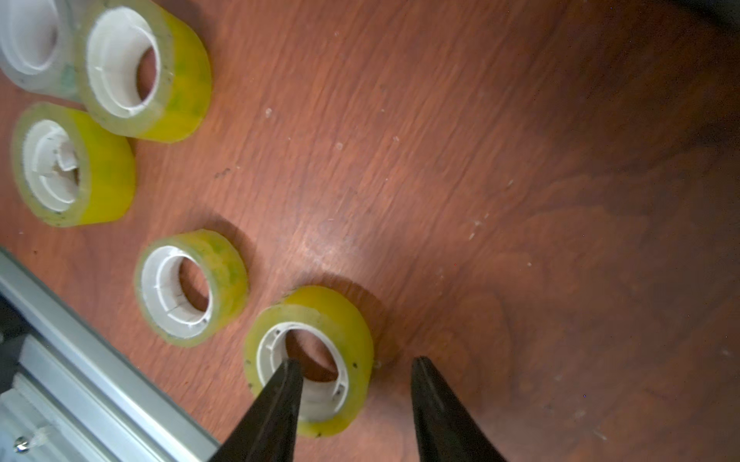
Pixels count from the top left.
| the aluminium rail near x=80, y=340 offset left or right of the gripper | 0.16 m left |
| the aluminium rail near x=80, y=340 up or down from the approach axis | down |
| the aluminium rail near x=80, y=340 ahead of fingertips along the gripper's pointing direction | 0.04 m |
